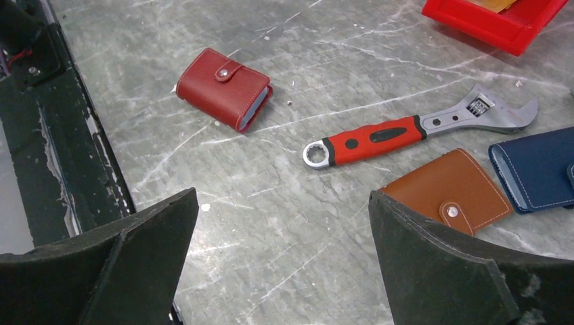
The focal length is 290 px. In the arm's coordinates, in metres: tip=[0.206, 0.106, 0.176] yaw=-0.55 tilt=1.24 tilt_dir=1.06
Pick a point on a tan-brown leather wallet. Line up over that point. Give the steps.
Tan-brown leather wallet: pixel (447, 189)
Going straight down, the gripper lands at: (310, 238)
Error right in the picture ≈ 0.137 m
Error up in the picture ≈ 0.041 m
Picture right, in the arm's axes = (cos(yaw), sin(yaw)) = (cos(-0.55), sin(-0.55)) = (0.853, -0.523)
Picture up, in the arm's axes = (-sin(yaw), cos(yaw)) = (0.523, 0.853)
Move = error right × picture right + error up × picture up = 0.137 × (0.853, -0.523) + 0.041 × (0.523, 0.853) = (0.138, -0.037) m
Target = tip + move = (0.206, 0.106) + (0.138, -0.037) = (0.344, 0.069) m
Distance to move = √(0.138² + (-0.037)²) = 0.143 m
Lined up before the move (within 0.02 m)? 0.143 ≥ 0.02, so no
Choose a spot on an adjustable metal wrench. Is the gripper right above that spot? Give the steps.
Adjustable metal wrench: pixel (481, 112)
Going straight down, the gripper lands at: (310, 238)
Error right in the picture ≈ 0.191 m
Error up in the picture ≈ 0.127 m
Picture right, in the arm's axes = (cos(yaw), sin(yaw)) = (cos(-0.55), sin(-0.55)) = (0.853, -0.523)
Picture up, in the arm's axes = (-sin(yaw), cos(yaw)) = (0.523, 0.853)
Move = error right × picture right + error up × picture up = 0.191 × (0.853, -0.523) + 0.127 × (0.523, 0.853) = (0.229, 0.008) m
Target = tip + move = (0.206, 0.106) + (0.229, 0.008) = (0.435, 0.114) m
Distance to move = √(0.229² + 0.008²) = 0.229 m
Lined up (within 0.02 m)? 0.229 ≥ 0.02, so no
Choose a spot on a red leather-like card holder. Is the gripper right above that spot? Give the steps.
Red leather-like card holder: pixel (224, 88)
Going straight down, the gripper lands at: (310, 238)
Error right in the picture ≈ -0.096 m
Error up in the picture ≈ 0.171 m
Picture right, in the arm's axes = (cos(yaw), sin(yaw)) = (cos(-0.55), sin(-0.55)) = (0.853, -0.523)
Picture up, in the arm's axes = (-sin(yaw), cos(yaw)) = (0.523, 0.853)
Move = error right × picture right + error up × picture up = -0.096 × (0.853, -0.523) + 0.171 × (0.523, 0.853) = (0.008, 0.196) m
Target = tip + move = (0.206, 0.106) + (0.008, 0.196) = (0.214, 0.302) m
Distance to move = √(0.008² + 0.196²) = 0.196 m
Lined up (within 0.02 m)? 0.196 ≥ 0.02, so no
